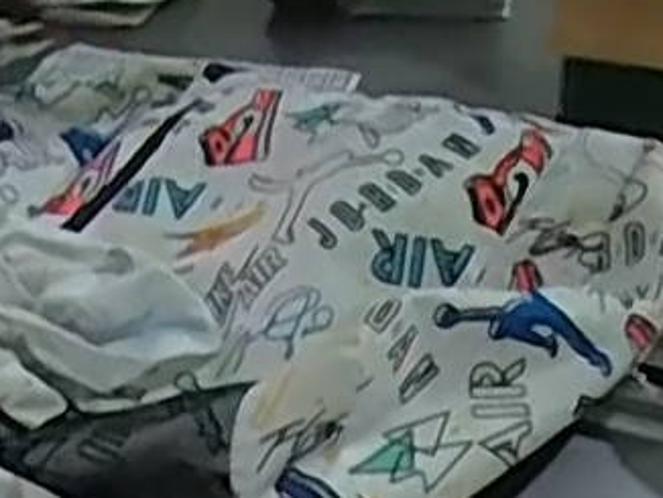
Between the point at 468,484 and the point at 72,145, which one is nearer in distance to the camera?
the point at 468,484

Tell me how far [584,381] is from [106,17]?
807mm

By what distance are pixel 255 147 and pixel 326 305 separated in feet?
0.483

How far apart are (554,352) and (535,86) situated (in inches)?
24.76

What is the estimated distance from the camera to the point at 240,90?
82.7 cm

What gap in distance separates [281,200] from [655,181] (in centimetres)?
19.9

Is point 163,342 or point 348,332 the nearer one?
point 348,332

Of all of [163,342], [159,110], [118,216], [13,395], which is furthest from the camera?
[159,110]

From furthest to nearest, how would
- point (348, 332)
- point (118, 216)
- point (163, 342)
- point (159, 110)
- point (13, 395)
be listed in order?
point (159, 110), point (118, 216), point (163, 342), point (13, 395), point (348, 332)

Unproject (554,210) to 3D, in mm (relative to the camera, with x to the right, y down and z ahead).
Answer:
(114, -20, 676)

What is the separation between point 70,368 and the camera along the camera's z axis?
638mm

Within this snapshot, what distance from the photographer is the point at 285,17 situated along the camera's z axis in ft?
4.187

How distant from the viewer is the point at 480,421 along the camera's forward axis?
58.3 centimetres

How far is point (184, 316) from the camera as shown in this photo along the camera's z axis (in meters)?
0.672

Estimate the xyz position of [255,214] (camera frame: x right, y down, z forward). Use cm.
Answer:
(-4.1, -1.9, 72.3)

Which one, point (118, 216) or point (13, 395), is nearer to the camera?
point (13, 395)

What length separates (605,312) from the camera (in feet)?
1.995

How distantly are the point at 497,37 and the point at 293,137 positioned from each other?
0.604 m

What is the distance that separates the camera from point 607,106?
2.954 ft

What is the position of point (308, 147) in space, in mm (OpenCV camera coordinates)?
(-13, -57, 751)

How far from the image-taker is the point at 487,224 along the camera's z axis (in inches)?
26.71

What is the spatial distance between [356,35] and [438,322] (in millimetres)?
783

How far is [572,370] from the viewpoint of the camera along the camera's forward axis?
598 millimetres
